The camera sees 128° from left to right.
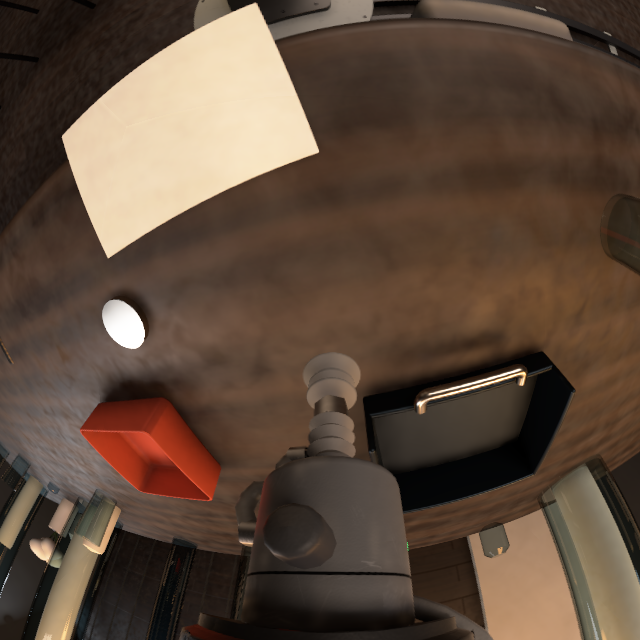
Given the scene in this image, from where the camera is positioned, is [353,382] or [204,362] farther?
[204,362]

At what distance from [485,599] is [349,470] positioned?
6.388ft

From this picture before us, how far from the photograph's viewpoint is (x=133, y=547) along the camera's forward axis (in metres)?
1.543

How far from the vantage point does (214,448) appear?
291 millimetres

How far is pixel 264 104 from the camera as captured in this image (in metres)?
0.134

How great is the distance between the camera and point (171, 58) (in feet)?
0.369

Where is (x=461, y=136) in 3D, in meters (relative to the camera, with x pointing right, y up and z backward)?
(0.089, 0.115, -0.138)

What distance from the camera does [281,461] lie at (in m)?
0.085

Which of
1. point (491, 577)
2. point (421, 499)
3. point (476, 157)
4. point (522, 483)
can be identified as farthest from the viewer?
point (491, 577)

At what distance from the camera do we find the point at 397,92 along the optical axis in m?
0.129

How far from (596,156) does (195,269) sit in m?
0.331

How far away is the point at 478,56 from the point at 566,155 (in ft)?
0.317

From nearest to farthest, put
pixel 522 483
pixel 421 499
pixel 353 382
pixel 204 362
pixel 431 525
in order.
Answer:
pixel 353 382 → pixel 204 362 → pixel 421 499 → pixel 522 483 → pixel 431 525

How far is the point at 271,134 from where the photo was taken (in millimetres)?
143

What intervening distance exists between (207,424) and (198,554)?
2233 millimetres

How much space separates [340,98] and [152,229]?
5.97 inches

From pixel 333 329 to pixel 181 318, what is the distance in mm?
120

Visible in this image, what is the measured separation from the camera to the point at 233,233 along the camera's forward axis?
17.6 centimetres

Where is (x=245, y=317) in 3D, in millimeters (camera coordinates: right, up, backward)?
(-55, 2, -206)

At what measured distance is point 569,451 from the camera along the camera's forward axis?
0.310m

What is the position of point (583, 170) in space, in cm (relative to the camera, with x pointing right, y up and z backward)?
(20.5, 11.6, -13.3)

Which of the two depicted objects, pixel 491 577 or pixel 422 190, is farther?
pixel 491 577

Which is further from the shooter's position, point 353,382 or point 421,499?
point 421,499
